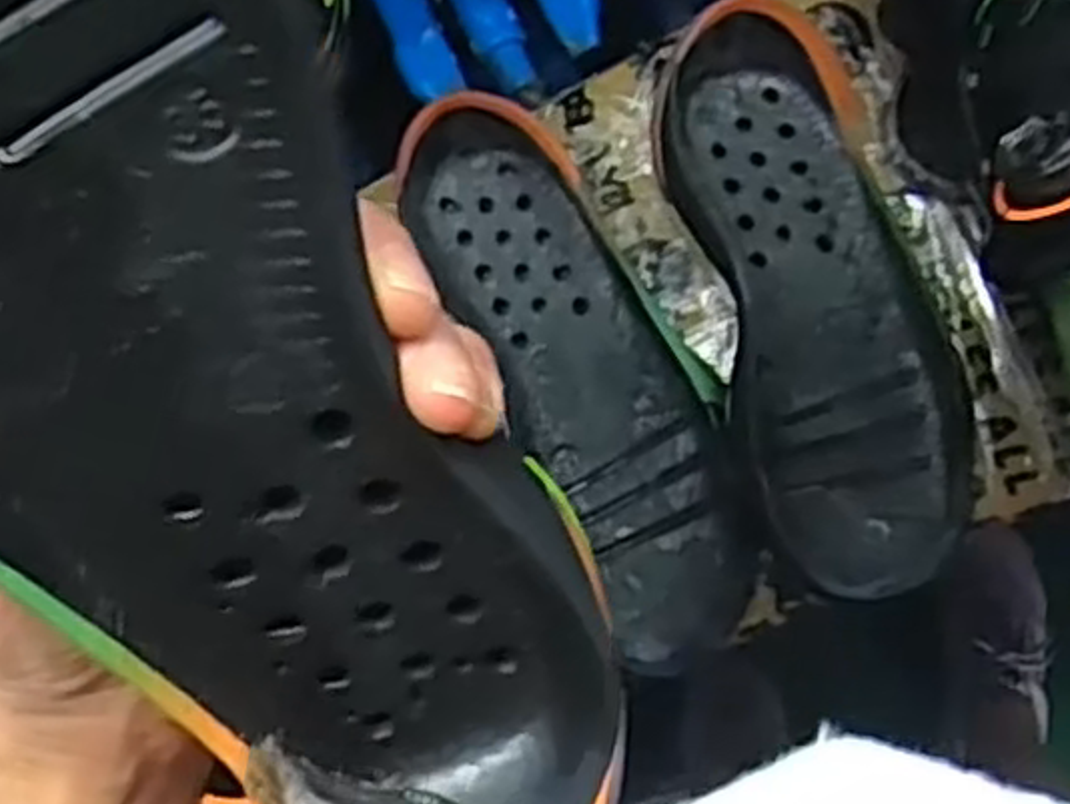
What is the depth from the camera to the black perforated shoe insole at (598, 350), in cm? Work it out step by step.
Edges: (452, 96), (723, 644)
Actual size across the line of sight ≈ 24.7 cm
Size in the image = √((723 − 452)² + (644 − 96)²) = 611 px
Focal length ≈ 1340 px
Distance = focal length × actual size ÷ size in the image = 1340 × 24.7 ÷ 611 = 54.2 cm
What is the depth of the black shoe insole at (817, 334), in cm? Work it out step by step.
Edges: (727, 1), (910, 590)
Actual size across the line of sight ≈ 23.9 cm
Size in the image = √((910 − 727)² + (590 − 1)²) = 617 px
Distance = focal length × actual size ÷ size in the image = 1340 × 23.9 ÷ 617 = 51.9 cm
